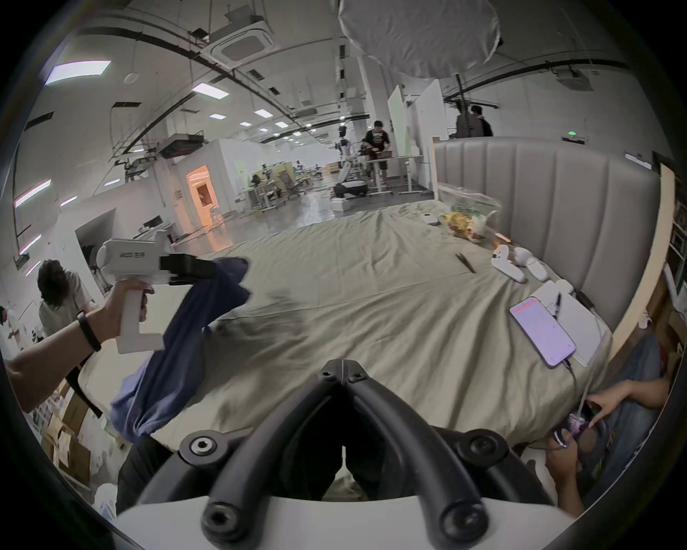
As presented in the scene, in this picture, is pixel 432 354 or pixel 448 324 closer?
pixel 432 354

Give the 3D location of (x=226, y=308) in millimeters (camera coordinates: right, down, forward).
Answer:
(-272, 77, 418)

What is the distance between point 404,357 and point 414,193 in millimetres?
3827

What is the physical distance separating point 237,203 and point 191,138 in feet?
9.962

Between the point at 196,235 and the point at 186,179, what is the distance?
2427 mm

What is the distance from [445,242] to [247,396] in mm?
699

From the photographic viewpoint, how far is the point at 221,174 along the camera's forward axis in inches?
223.53

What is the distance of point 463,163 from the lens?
2.263ft

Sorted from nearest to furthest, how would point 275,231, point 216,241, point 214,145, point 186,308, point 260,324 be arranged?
1. point 186,308
2. point 260,324
3. point 275,231
4. point 216,241
5. point 214,145

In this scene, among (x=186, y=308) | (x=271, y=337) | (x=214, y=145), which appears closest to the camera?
(x=186, y=308)

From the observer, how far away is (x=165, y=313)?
0.611 meters

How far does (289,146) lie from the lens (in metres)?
6.335

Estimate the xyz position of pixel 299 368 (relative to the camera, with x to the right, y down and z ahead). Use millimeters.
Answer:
(-81, 171, 344)

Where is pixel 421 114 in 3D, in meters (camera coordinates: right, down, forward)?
(1.288, -2.652, 2.511)

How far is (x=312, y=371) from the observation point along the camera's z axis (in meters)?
0.333

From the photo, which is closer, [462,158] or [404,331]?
[404,331]

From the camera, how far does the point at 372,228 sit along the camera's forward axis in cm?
87.2

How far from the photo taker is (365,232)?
84.6 centimetres

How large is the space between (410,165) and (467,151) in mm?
3757

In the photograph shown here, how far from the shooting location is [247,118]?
5455mm

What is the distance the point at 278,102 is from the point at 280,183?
3.401m

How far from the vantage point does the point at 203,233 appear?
5.279m

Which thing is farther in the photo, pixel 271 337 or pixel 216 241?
pixel 216 241
